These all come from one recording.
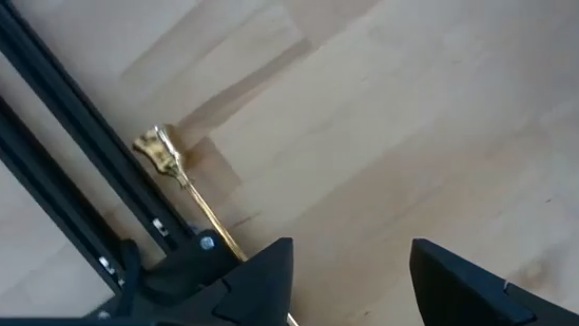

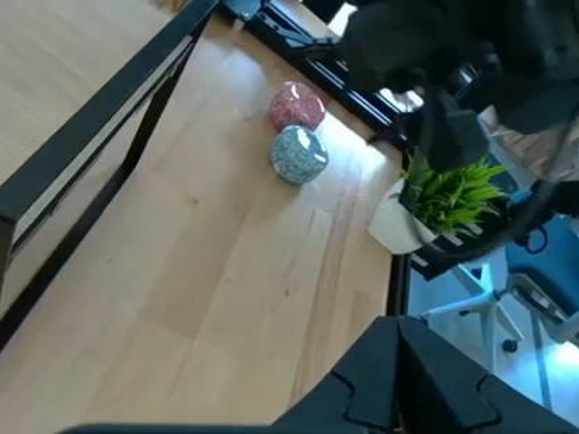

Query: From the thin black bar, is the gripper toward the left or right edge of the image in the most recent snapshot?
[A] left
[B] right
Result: [B] right
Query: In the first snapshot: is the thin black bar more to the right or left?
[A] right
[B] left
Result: [B] left
